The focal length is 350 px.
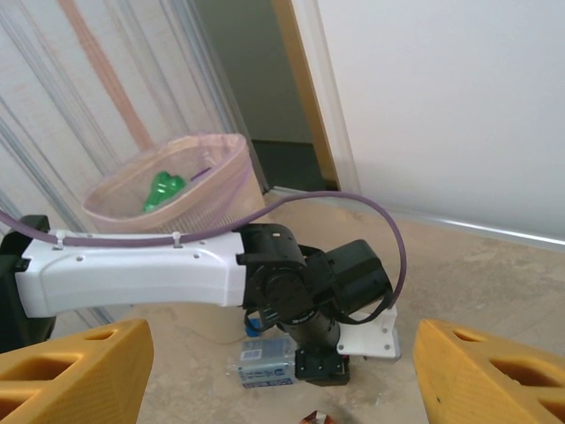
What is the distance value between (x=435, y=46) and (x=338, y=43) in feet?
0.656

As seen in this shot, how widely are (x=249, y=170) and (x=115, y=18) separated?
491 millimetres

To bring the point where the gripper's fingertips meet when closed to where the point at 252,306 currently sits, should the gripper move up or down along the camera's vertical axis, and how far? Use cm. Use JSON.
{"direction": "down", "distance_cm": 5.9}

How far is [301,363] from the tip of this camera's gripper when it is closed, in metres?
0.372

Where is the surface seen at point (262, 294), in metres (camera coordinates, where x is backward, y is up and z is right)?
(-0.325, -0.079, -0.017)

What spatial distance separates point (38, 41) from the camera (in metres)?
0.643

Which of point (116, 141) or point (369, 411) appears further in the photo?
point (116, 141)

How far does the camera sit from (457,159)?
68.7cm

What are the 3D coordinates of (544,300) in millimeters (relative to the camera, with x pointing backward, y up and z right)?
(-501, -132, 383)

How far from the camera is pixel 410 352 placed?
50.2 cm

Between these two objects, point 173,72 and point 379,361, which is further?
point 173,72

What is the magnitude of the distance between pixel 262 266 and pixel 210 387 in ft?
1.159

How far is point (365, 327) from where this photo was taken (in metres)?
0.428

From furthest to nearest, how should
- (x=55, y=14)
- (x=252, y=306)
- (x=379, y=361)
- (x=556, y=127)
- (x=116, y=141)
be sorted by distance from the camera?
(x=116, y=141), (x=55, y=14), (x=556, y=127), (x=379, y=361), (x=252, y=306)

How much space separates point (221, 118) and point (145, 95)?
209mm

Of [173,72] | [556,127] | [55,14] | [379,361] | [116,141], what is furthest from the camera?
[173,72]

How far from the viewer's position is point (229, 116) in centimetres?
94.5

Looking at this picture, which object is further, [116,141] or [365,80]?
[116,141]

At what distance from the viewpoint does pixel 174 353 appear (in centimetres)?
63.9

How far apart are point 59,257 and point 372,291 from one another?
0.292m

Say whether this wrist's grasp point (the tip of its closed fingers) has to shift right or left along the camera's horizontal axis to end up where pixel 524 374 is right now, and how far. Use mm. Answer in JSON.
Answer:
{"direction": "right", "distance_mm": 50}

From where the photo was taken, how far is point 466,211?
0.742m

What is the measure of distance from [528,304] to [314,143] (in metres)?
0.600

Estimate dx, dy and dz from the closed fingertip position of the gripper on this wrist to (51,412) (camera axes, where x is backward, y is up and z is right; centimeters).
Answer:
(3.7, 0.1, -3.8)

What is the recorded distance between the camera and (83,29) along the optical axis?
69.0 centimetres

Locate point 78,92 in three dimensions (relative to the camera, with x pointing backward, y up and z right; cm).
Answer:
(-70.3, 24.0, -41.2)

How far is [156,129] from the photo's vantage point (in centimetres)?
83.3
